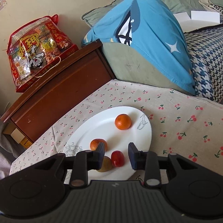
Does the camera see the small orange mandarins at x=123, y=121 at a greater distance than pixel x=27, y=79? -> Nope.
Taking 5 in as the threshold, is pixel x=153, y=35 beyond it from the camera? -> Yep.
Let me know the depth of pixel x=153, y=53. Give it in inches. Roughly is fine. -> Approximately 9 in.
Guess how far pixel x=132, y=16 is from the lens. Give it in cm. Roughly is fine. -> Approximately 20 cm.
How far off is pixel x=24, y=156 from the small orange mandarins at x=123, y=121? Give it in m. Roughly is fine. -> Approximately 0.42 m.
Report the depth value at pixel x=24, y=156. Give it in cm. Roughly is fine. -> Approximately 39 cm.
